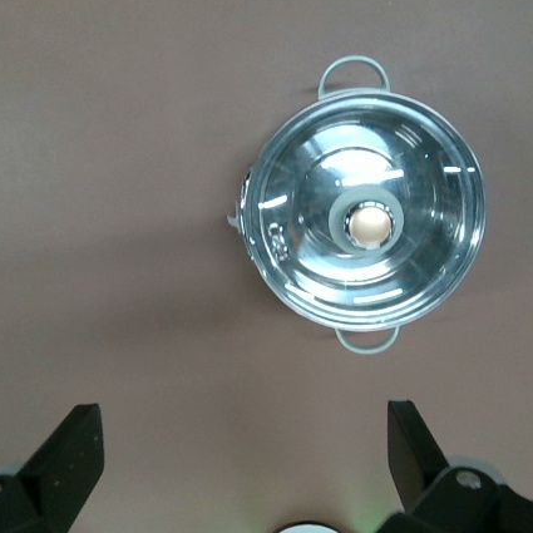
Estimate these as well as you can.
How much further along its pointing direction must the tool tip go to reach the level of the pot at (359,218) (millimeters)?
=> 267
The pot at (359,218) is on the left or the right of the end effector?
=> right
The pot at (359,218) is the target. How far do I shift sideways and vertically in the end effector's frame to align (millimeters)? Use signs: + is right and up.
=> [85, 42]
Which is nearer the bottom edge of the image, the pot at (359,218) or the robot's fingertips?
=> the robot's fingertips
